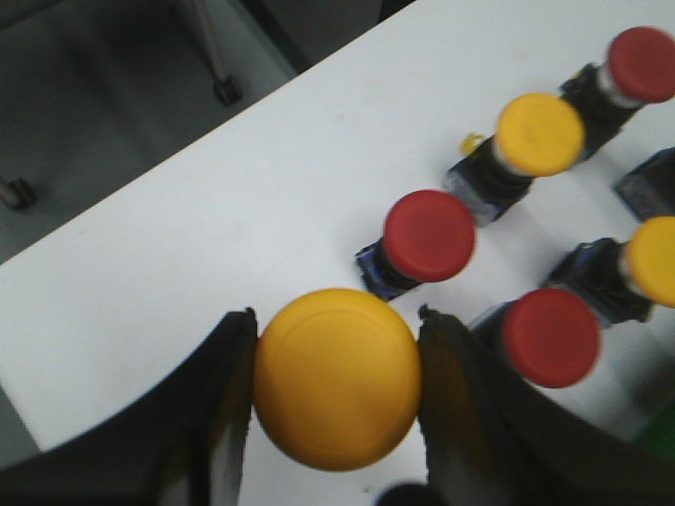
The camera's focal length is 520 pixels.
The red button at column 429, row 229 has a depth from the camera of 20.5 centimeters.
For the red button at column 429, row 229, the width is 3.7 centimeters.
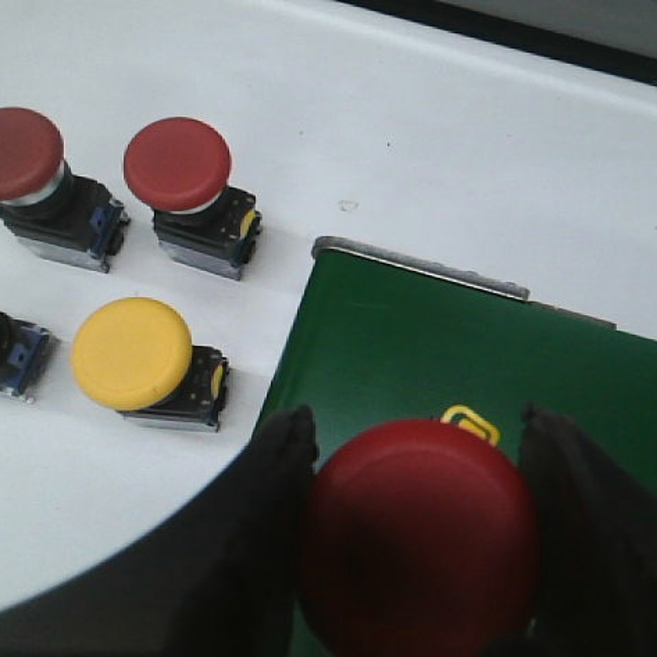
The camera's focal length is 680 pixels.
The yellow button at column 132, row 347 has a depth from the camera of 22.3 centimeters.
